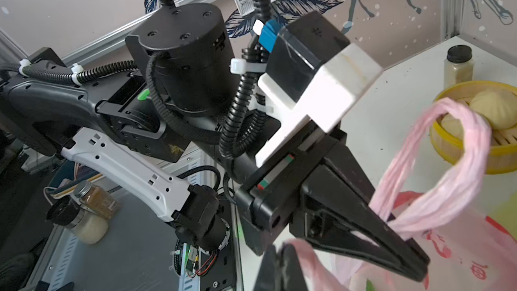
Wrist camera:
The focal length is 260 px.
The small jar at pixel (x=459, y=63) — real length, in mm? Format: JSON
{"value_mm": 73}

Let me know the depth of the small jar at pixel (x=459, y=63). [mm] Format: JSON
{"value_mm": 535}

